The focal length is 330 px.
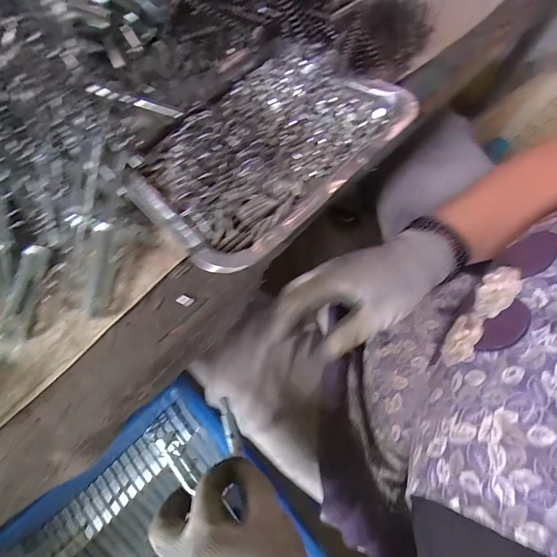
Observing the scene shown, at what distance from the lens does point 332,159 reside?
308mm

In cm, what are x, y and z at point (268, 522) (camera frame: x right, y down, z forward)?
(-0.7, 17.8, 23.9)

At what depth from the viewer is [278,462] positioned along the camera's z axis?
37.5cm

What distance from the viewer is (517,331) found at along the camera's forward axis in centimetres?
19.9

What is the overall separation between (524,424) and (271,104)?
0.322m

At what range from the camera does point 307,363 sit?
356 mm

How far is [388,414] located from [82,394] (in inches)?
10.05

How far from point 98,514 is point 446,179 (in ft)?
2.098

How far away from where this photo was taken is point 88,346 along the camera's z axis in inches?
9.84

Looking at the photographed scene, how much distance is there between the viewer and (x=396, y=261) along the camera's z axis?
27.4 centimetres

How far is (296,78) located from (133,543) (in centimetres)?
57.8

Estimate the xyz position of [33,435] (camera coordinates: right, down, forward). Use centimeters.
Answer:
(-17.1, 11.0, 22.9)

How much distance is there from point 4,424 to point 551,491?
322mm

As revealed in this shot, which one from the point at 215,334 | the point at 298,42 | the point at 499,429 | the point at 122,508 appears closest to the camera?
the point at 499,429

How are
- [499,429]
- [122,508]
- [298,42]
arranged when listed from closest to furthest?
1. [499,429]
2. [298,42]
3. [122,508]

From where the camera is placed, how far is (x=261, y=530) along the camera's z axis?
23.2cm

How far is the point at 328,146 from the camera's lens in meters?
0.314

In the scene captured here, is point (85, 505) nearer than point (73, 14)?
No

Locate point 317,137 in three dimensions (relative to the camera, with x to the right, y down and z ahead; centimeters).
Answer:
(3.7, -13.7, 31.9)

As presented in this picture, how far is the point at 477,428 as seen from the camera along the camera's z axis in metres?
0.186

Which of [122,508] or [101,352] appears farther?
[122,508]

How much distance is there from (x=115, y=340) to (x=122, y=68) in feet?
0.899
